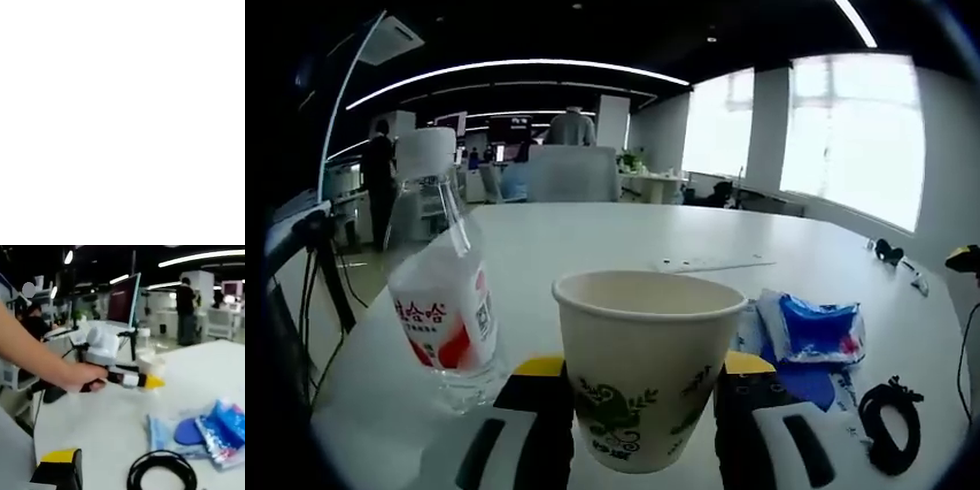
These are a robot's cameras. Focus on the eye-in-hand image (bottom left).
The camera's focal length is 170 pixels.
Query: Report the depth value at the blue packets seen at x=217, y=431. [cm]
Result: About 26.1 centimeters from the camera.
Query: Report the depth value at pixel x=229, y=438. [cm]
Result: About 23.1 centimeters from the camera.
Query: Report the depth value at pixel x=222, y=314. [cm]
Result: About 233.6 centimeters from the camera.
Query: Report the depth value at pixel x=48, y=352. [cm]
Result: About 31.5 centimeters from the camera.
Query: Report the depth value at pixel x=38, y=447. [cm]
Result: About 32.3 centimeters from the camera.
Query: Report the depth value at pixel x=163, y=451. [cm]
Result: About 24.5 centimeters from the camera.
